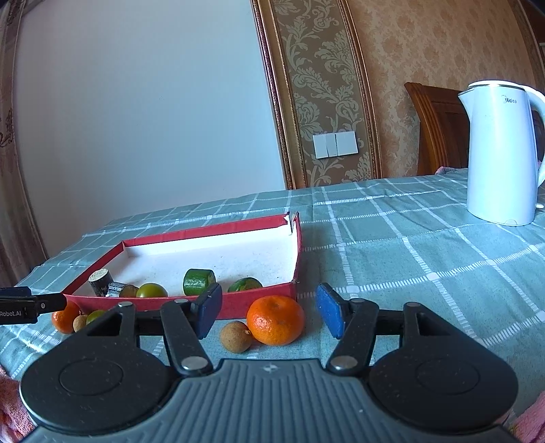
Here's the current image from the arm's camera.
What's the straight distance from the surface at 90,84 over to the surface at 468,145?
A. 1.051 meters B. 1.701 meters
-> B
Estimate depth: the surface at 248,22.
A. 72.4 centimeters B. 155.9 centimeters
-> A
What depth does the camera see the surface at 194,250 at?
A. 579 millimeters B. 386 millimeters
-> B
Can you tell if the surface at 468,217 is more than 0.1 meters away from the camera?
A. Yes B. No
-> A
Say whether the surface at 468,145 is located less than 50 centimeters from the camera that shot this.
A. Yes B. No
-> B
